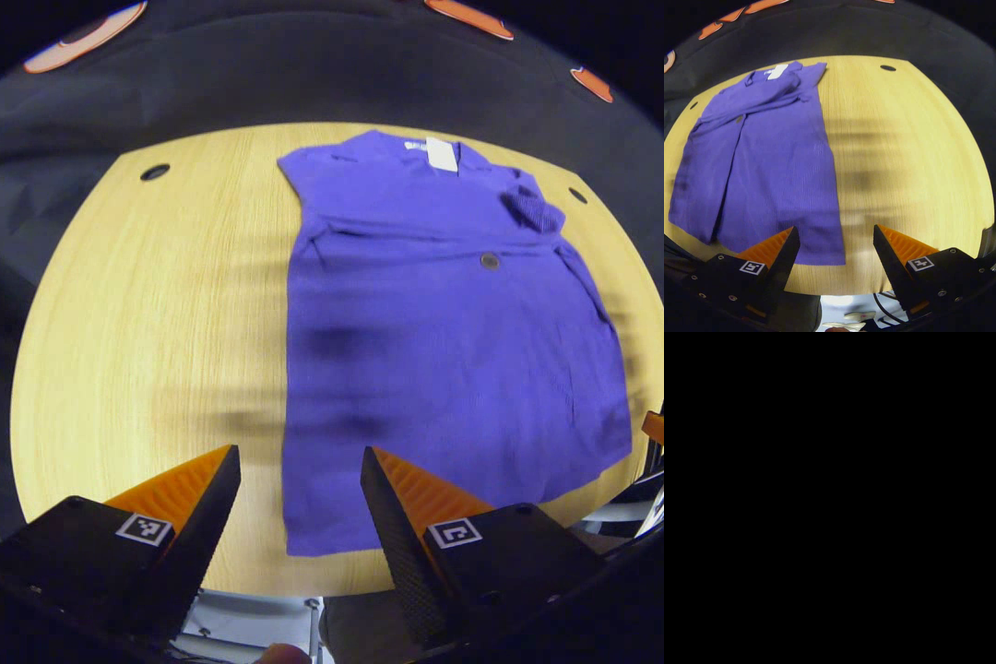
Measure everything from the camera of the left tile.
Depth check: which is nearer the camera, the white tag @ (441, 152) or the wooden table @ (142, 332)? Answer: the wooden table
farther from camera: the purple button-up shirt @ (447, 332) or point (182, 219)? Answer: point (182, 219)
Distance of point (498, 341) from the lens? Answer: 0.261 m
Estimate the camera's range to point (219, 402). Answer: 0.240 m
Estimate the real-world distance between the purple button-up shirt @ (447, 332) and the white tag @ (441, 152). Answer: 0.399 m
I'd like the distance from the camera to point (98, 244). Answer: 0.313 m
